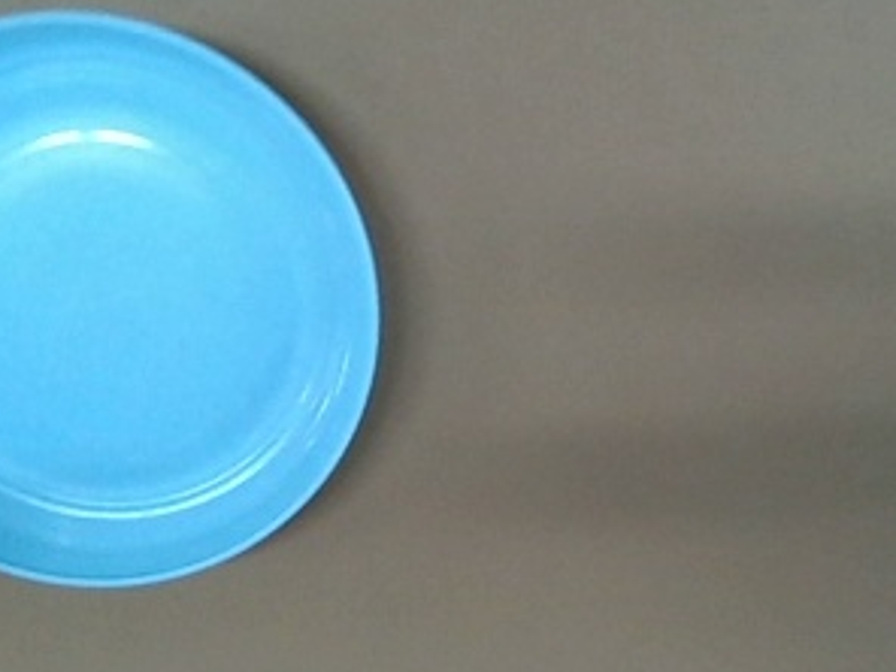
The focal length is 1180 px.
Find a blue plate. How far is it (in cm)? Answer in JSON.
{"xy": [83, 310], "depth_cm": 41.4}
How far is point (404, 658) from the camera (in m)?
0.453
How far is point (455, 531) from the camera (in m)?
0.443
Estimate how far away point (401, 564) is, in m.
0.445
